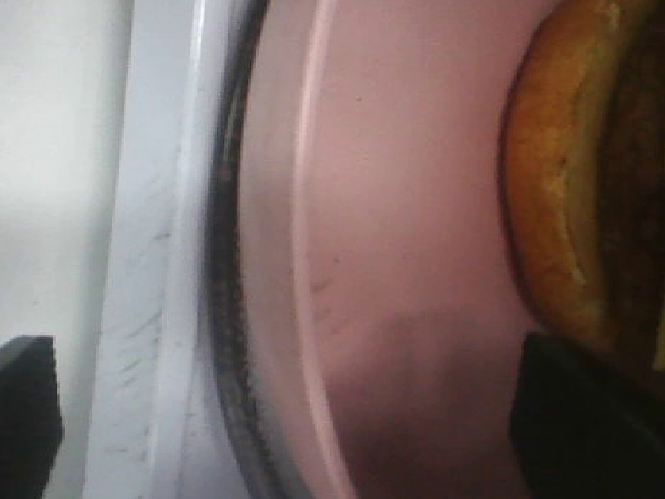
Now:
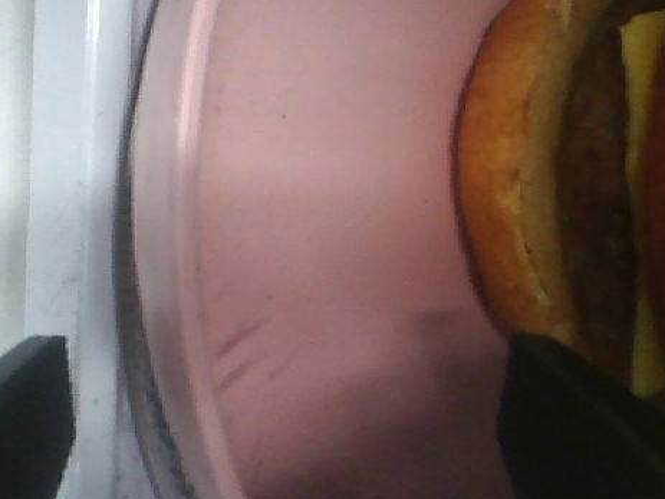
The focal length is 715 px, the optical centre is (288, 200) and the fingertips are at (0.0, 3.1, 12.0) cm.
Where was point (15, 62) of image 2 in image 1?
[104, 49]
